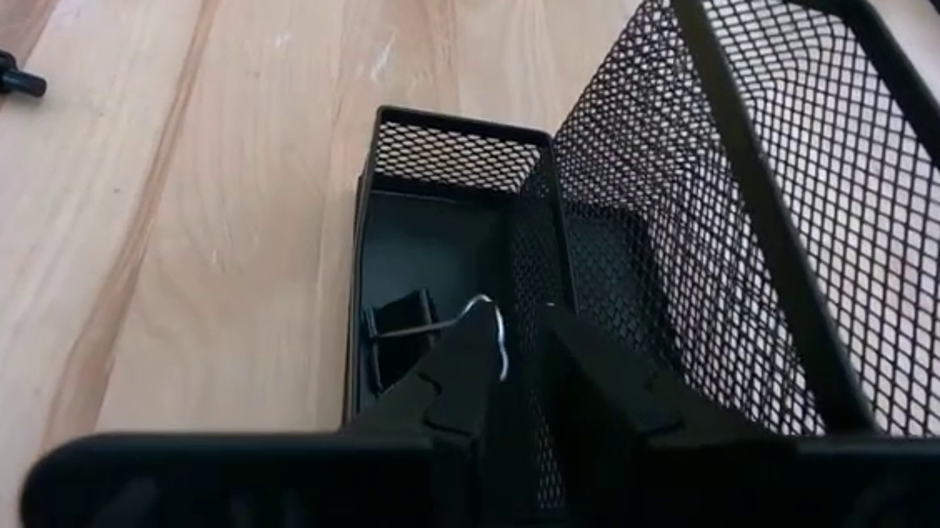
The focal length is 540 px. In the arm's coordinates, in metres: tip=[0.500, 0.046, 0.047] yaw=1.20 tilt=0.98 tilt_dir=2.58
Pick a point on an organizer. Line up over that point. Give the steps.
Organizer: at (744, 212)
Going straight down, the gripper lands at: (449, 397)
Offset right in the picture ≈ 0.025 m
Offset up in the picture ≈ 0.005 m
Picture right, in the arm's axes = (cos(yaw), sin(yaw)) = (cos(1.20), sin(1.20)) = (0.362, 0.932)
Picture up, in the arm's axes = (-sin(yaw), cos(yaw)) = (-0.932, 0.362)
Move = offset right · picture right + offset up · picture up = 0.025 · (0.362, 0.932) + 0.005 · (-0.932, 0.362) = (0.004, 0.025) m
Target = tip + move = (0.500, 0.046) + (0.004, 0.025) = (0.504, 0.071) m
Length of the move = √(0.004² + 0.025²) = 0.025 m
Lined up before the move (within 0.02 m)? 0.025 ≥ 0.02, so no
